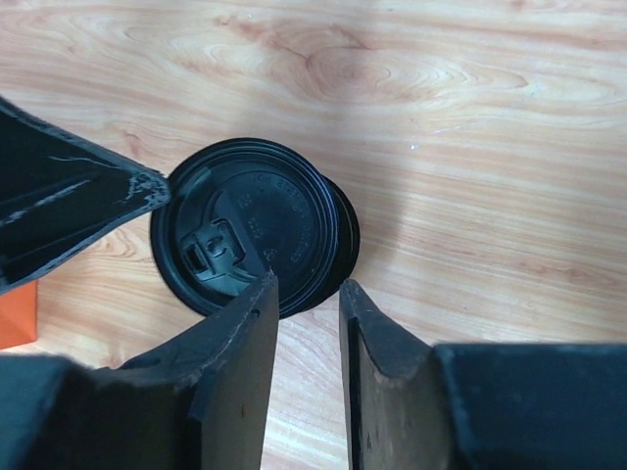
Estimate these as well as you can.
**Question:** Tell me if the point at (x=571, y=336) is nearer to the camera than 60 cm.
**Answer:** yes

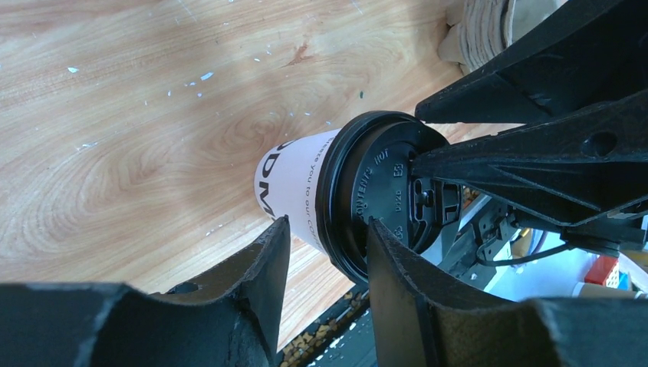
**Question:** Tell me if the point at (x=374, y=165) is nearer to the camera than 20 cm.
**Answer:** yes

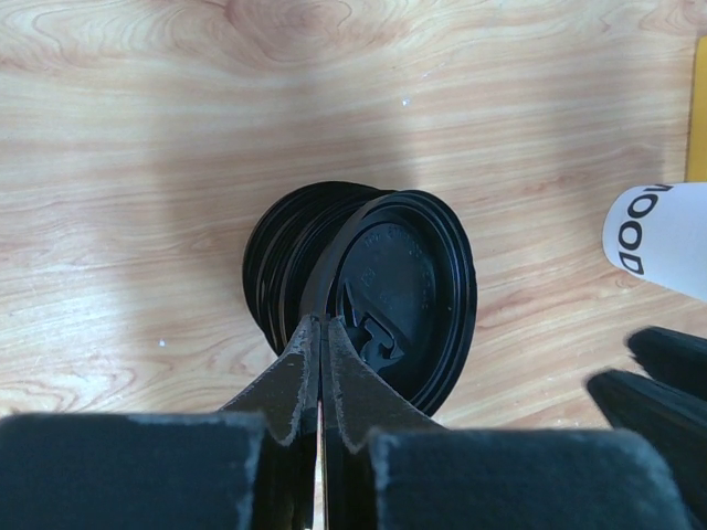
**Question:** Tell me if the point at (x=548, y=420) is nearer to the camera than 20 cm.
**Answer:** no

